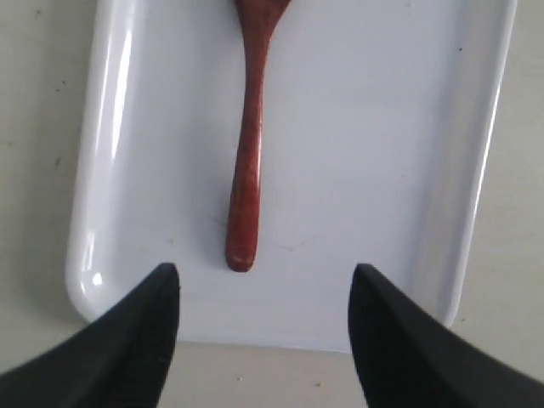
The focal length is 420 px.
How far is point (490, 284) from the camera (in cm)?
23.9
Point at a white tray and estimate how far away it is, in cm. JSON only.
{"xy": [382, 88], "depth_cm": 21.9}
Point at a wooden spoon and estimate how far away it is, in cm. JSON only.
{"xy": [259, 16], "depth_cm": 20.3}
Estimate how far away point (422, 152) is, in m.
0.226
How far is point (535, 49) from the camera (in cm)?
23.2
